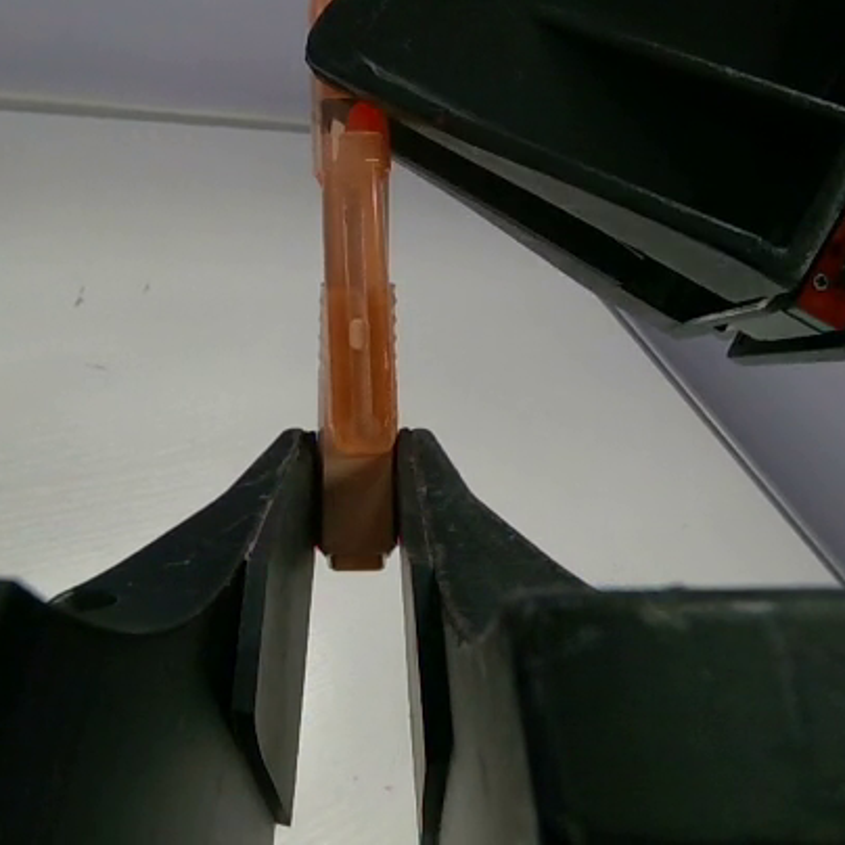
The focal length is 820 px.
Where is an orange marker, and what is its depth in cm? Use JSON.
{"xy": [352, 155], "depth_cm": 12.9}
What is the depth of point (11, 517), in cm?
36.9
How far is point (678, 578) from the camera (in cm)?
52.4
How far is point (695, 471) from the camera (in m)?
0.613
